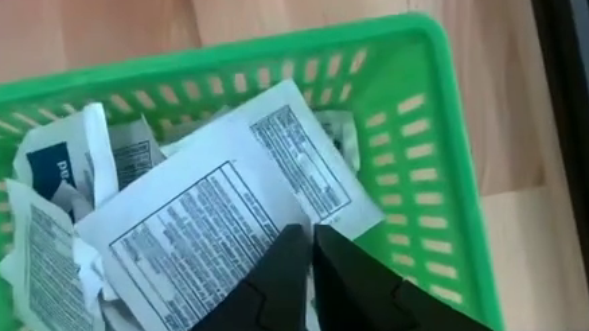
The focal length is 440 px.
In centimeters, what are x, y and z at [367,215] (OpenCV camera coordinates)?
(2.1, 1.4, 12.5)

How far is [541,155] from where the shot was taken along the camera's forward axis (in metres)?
0.176

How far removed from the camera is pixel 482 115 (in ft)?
0.575

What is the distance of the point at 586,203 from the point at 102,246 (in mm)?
172

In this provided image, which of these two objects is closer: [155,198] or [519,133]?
[155,198]

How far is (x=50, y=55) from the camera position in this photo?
166mm

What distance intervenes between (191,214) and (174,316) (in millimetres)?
26

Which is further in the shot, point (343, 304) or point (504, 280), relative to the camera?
point (504, 280)

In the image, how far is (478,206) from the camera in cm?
11.5

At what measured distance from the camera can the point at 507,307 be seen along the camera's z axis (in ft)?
0.557

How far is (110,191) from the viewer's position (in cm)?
11.1

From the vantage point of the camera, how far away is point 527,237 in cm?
17.2

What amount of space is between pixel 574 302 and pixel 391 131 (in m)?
0.104

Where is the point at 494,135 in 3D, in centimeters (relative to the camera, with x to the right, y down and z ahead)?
(7.8, -1.2, 17.5)

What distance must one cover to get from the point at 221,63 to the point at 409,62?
5.1cm

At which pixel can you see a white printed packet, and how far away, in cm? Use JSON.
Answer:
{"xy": [213, 222], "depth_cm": 11.3}

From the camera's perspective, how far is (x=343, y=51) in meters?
0.120

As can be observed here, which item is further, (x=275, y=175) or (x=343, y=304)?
(x=275, y=175)
